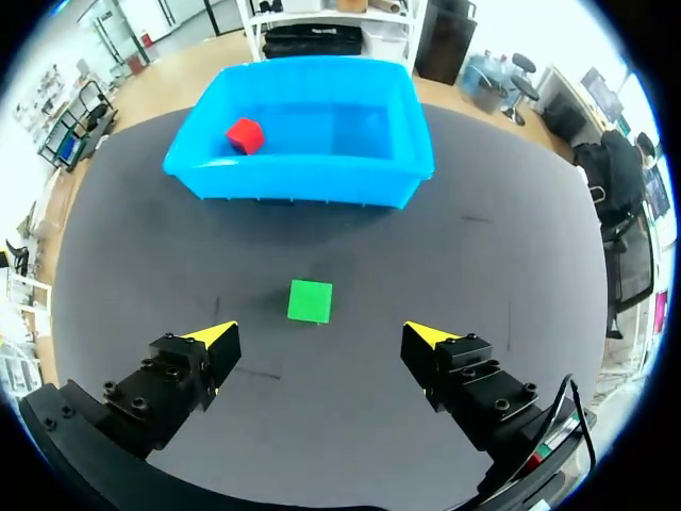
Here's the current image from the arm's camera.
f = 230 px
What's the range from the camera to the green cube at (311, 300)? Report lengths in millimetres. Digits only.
162
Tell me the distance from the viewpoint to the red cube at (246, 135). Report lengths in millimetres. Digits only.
206
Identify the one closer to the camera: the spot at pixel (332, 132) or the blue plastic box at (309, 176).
blue plastic box at (309, 176)
